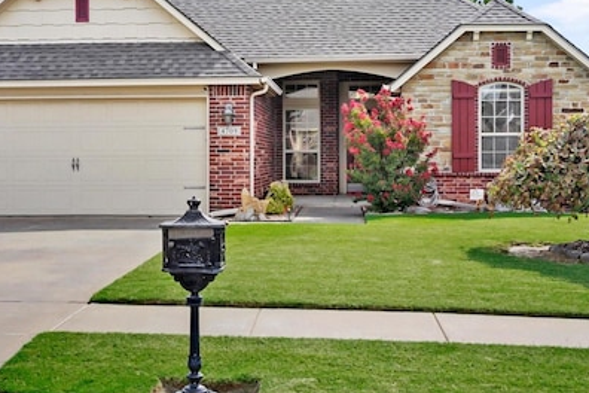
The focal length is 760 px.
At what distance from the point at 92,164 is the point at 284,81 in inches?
254

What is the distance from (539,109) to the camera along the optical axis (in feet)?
54.4

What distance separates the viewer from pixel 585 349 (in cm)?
605

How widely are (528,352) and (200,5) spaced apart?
1577 centimetres

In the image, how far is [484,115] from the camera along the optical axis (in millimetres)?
16910

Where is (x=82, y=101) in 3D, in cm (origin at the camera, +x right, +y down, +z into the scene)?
(-436, -194, 1543)

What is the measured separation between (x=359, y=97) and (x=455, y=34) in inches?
99.4

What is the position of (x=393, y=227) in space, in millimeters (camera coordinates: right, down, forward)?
(1696, 518, 13278)

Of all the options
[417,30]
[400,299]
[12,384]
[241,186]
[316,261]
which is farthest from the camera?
[417,30]

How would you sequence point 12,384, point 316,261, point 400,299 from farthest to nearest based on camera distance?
point 316,261
point 400,299
point 12,384

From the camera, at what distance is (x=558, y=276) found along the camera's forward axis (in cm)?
897

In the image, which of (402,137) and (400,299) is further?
(402,137)

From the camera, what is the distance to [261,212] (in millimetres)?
14690

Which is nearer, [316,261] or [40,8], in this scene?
[316,261]

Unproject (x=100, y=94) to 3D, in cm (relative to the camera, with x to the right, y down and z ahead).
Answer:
(-397, -208, 1533)

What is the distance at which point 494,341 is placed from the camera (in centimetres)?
628

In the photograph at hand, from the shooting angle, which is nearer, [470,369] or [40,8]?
[470,369]

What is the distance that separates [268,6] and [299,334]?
14419 mm

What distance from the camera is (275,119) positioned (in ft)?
64.0

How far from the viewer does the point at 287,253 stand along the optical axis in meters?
10.3

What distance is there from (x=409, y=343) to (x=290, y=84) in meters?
14.6

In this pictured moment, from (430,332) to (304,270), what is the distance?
2809 millimetres

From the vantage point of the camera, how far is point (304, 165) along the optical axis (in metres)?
20.3
